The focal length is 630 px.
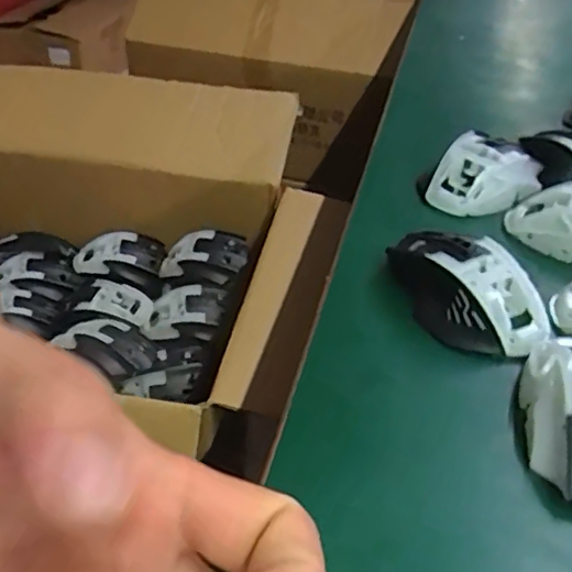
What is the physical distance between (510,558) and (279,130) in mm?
695

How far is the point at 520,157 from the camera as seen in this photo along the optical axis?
1.648 feet

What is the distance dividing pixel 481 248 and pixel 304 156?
30.87 inches

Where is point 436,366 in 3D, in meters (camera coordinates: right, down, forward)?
(0.089, 0.048, 0.374)

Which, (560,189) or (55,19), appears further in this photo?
(55,19)

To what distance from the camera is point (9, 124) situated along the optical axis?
1029mm

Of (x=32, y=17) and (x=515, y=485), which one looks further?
(x=32, y=17)

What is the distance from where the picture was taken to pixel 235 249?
0.765 metres

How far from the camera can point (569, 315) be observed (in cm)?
39.1

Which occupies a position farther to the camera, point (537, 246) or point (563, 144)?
point (563, 144)

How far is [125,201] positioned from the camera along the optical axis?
803 mm

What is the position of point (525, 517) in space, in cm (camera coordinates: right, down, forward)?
(11.3, 10.9, 29.2)

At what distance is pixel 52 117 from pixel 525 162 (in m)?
0.760

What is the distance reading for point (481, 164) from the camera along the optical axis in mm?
500

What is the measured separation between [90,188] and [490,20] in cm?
56.6

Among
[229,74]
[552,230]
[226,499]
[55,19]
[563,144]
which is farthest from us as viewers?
[55,19]

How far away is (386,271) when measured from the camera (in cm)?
42.1

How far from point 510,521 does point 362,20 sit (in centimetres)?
108.1

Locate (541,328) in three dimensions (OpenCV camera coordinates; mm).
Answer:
(155, 26, 387)

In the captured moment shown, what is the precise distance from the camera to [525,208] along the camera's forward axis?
1.563 ft

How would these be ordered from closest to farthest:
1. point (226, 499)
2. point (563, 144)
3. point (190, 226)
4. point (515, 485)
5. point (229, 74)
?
point (226, 499), point (515, 485), point (563, 144), point (190, 226), point (229, 74)

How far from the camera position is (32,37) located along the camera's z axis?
7.193 ft

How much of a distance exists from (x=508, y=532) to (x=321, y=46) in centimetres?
126.3
